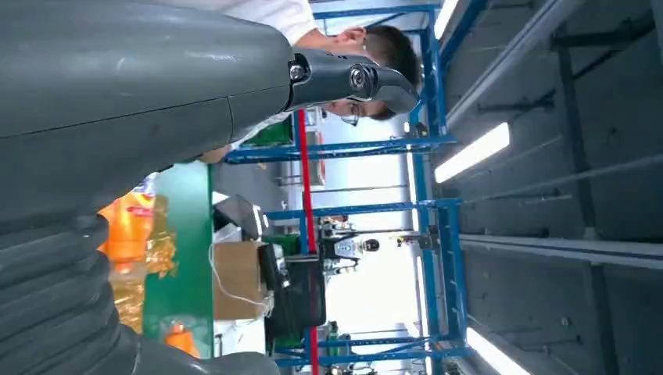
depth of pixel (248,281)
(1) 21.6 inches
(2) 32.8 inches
2
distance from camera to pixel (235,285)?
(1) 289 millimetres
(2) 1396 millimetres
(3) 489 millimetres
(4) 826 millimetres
4
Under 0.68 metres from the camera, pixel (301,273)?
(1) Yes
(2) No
2
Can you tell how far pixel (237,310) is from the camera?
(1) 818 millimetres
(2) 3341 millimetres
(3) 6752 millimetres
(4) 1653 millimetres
1
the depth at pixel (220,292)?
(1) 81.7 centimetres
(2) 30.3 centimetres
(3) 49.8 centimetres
1
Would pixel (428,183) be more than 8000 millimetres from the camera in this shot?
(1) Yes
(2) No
2
